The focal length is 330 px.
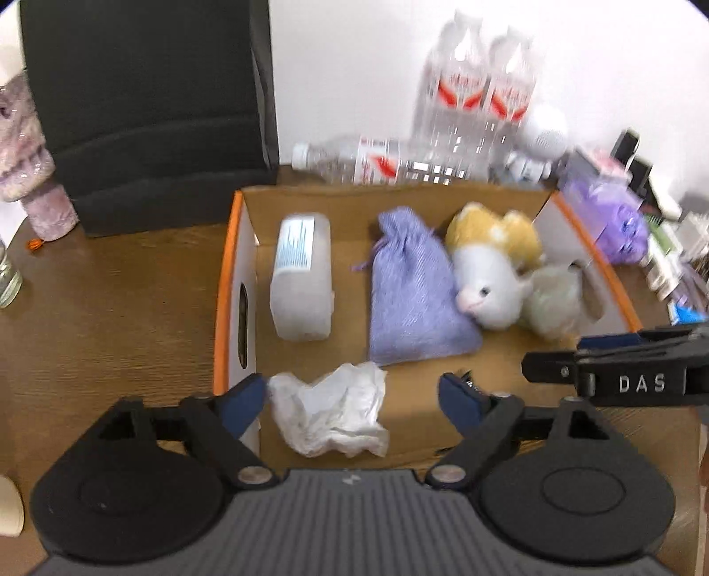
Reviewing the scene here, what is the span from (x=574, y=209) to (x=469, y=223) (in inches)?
7.51

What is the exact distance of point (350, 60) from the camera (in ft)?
1.023

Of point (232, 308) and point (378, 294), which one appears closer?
point (232, 308)

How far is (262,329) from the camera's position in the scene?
265 millimetres

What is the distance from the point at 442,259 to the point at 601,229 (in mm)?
222

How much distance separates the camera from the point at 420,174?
332 millimetres

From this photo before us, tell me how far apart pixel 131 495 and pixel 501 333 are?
295 millimetres

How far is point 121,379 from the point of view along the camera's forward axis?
0.231m

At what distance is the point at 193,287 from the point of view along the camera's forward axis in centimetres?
28.9

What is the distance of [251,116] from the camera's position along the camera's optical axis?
0.247 metres

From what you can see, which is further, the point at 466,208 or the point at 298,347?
the point at 466,208

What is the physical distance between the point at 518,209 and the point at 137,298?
0.407 m

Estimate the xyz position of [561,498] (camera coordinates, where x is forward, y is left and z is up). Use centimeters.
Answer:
(4.4, -3.9, -3.8)

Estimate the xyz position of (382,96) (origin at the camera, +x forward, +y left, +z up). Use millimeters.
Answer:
(355, -35, 249)

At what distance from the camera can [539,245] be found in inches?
11.62

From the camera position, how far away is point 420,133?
1.242ft

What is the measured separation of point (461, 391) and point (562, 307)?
18.5 centimetres

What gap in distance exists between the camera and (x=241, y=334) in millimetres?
222

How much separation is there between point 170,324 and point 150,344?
0.087 ft

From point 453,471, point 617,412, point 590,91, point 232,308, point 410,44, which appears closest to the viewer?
point 453,471

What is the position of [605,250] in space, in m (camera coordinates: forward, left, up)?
(0.323, -0.314, 0.059)

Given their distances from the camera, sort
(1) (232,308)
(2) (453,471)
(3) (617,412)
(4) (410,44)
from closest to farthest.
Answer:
(2) (453,471) < (1) (232,308) < (3) (617,412) < (4) (410,44)

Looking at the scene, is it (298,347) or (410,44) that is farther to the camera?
(410,44)
